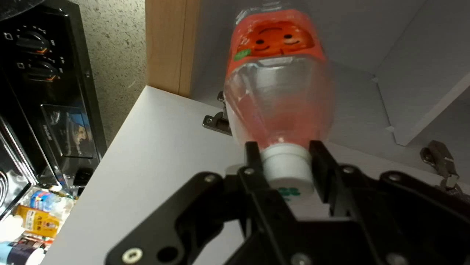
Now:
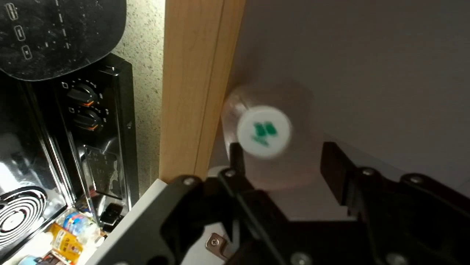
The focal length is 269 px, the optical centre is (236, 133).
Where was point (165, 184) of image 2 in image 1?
[155, 87]
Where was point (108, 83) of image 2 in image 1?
[58, 27]
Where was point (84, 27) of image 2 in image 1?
out of view
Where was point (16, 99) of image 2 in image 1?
out of view
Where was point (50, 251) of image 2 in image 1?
[23, 235]
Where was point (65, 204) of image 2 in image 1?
[27, 184]
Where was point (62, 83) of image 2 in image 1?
[5, 34]
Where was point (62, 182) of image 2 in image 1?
[21, 160]
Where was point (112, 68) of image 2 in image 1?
[59, 9]
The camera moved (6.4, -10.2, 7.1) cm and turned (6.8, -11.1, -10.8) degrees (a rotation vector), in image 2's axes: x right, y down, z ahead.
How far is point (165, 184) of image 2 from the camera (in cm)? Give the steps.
In image 1: (155, 87)
Lens distortion: small
Corrected for the turn = (155, 87) rotated by (-6.8, 11.1, 10.8) degrees = (216, 111)
Shift in y = 111 - 184 = -73 px
Pixels from centre = 111 - 133 = -22 px
Depth = (focal length · move down - pixels from centre · move ahead) / shift = (269 · (-10.2) - (-22) · 7.1) / (-73) = (-2743.8 - (-156.2)) / (-73) = -2587.6 / (-73) = 35.4 cm
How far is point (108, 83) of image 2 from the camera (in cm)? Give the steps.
In image 1: (58, 27)
Lens distortion: small
Corrected for the turn = (58, 27) rotated by (-6.8, 11.1, 10.8) degrees = (147, 47)
Shift in x = 147 - 108 = 39 px
Pixels from centre = 147 - 236 = -89 px
Depth = (focal length · move right - pixels from centre · move ahead) / shift = (269 · 6.4 - (-89) · 7.1) / 39 = (1721.6 - (-631.9)) / 39 = 2353.5 / 39 = 60.3 cm
